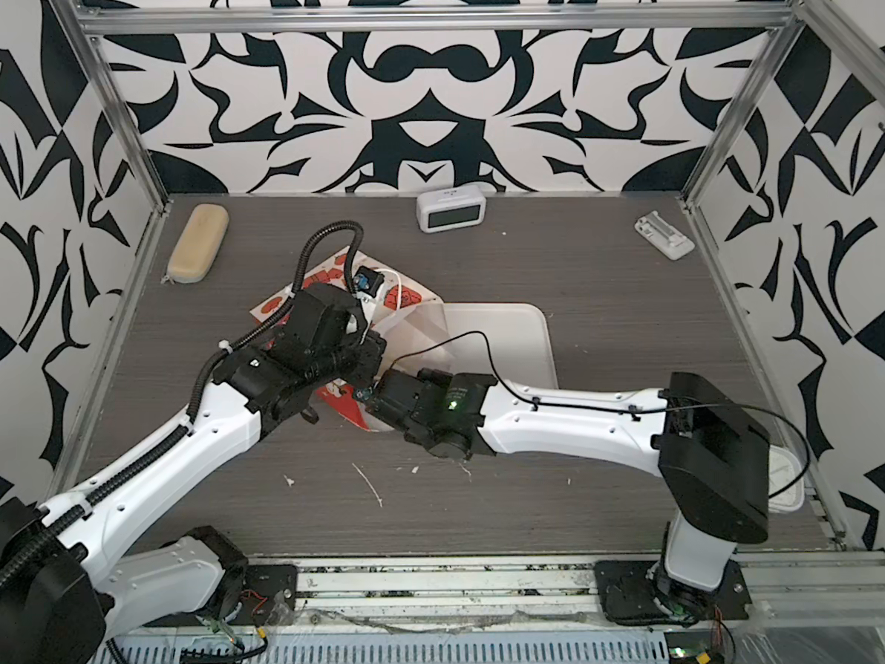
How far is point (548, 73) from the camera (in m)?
1.056
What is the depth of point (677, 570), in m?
0.628
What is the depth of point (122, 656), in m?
0.707
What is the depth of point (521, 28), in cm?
98.5
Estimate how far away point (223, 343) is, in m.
0.596
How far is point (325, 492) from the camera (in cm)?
85.0
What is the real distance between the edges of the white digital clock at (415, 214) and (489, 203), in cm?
15.2
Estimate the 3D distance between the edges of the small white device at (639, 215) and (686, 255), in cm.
12.0
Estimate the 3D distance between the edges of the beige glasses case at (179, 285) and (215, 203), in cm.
18.6
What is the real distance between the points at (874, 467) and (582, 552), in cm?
43.0
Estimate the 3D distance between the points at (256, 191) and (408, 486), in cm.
72.2
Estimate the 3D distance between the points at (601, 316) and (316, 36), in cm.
72.4
